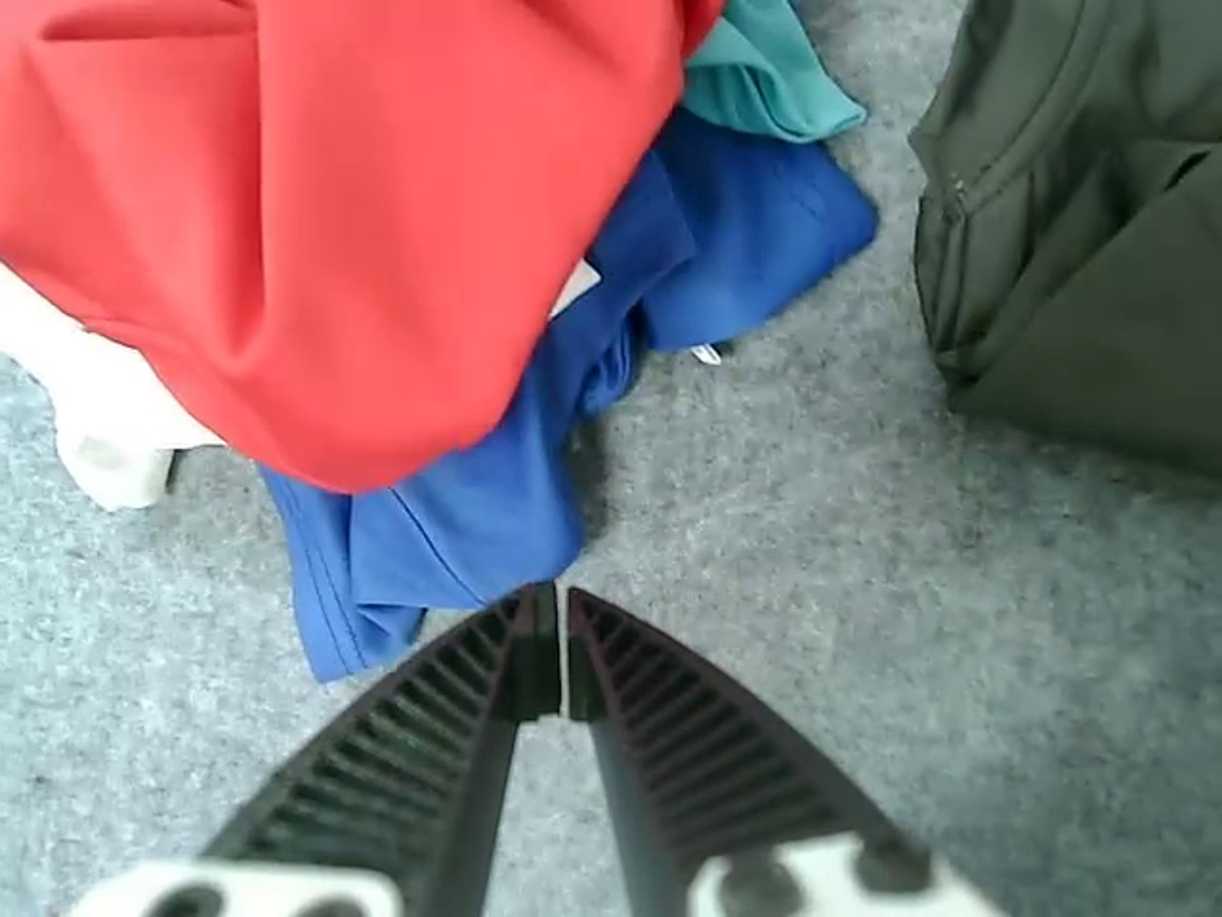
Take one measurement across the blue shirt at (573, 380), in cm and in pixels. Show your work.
Physical size ≈ 21.6 cm
Edge pixels: (297, 617), (832, 159)
Size in pixels = √((832 − 297)² + (617 − 159)²) = 704 px
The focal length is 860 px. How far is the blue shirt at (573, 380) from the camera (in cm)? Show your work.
Depth = focal length × physical size ÷ size in pixels = 860 × 21.6 ÷ 704 = 26.4 cm
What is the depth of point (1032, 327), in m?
0.215
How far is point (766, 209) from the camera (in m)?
0.242
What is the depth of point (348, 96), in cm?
14.7
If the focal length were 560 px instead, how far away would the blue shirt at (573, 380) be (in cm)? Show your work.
Depth = focal length × physical size ÷ size in pixels = 560 × 21.6 ÷ 704 = 17.2 cm
